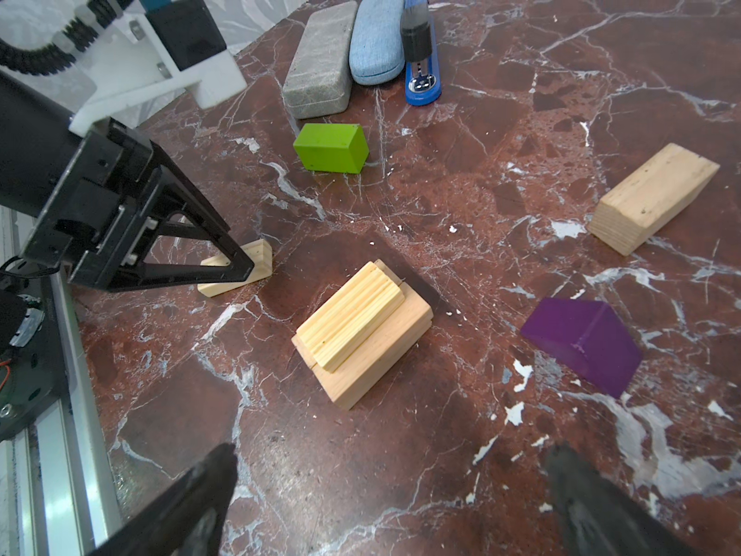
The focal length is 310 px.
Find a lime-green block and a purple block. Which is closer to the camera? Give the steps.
Lime-green block: pixel (333, 146), depth ≈ 27.8 cm
Purple block: pixel (581, 342), depth ≈ 15.6 cm
Depths: 15.6 < 27.8
Closer: purple block
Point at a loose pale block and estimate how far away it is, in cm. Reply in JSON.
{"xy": [264, 259], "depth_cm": 26.2}
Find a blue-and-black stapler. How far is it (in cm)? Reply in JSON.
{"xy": [420, 63], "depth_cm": 30.0}
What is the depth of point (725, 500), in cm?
14.0
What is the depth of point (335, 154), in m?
0.284
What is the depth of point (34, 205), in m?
0.157
